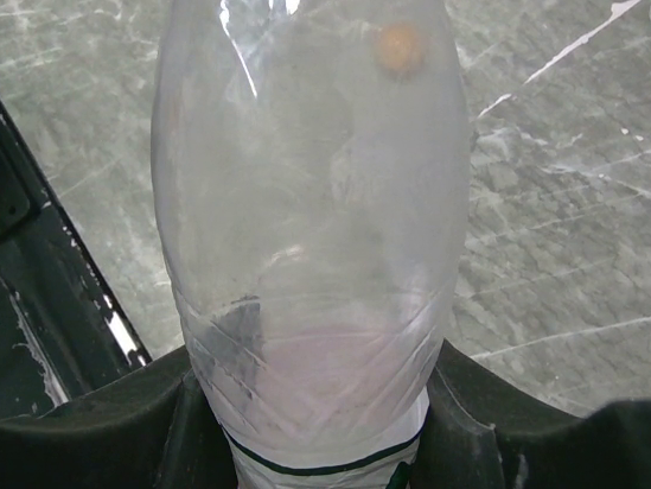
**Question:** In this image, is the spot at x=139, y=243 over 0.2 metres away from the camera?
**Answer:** Yep.

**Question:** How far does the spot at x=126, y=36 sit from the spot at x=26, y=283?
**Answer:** About 0.209 metres.

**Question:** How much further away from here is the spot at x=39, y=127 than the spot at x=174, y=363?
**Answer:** About 0.322 metres.

